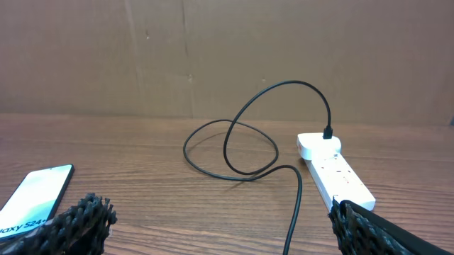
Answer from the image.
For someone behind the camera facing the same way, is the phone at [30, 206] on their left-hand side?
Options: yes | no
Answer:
yes
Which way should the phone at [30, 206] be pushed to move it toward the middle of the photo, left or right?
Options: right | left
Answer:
right
